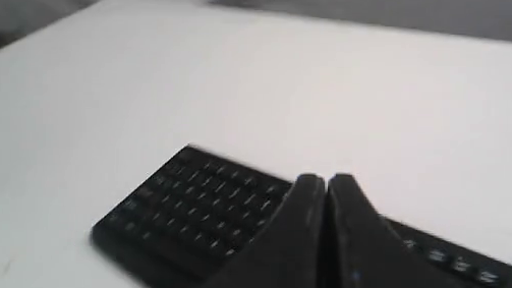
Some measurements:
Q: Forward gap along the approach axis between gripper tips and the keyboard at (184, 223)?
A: About 287 mm
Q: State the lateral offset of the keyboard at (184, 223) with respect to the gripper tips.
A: Left: 120 mm
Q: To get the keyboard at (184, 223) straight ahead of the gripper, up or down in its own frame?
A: Down
